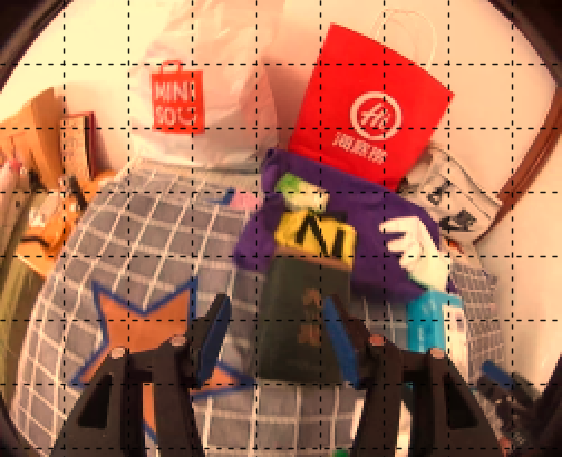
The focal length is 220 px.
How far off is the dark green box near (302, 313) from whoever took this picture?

6.6 inches

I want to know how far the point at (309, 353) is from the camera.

5.8 inches

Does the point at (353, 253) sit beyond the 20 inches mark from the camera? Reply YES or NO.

NO

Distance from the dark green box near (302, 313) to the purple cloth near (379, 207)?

11.4 inches

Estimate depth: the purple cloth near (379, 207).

14.4 inches

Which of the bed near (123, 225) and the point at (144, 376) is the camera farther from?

The bed near (123, 225)

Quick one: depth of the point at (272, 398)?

6.7 inches

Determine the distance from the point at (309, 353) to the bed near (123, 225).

10.2 inches

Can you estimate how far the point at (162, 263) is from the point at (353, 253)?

9.0 inches

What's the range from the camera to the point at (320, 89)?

9.9 inches

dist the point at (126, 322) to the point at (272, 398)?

6.4 inches

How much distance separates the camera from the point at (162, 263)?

8.6 inches

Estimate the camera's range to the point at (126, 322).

6.6 inches

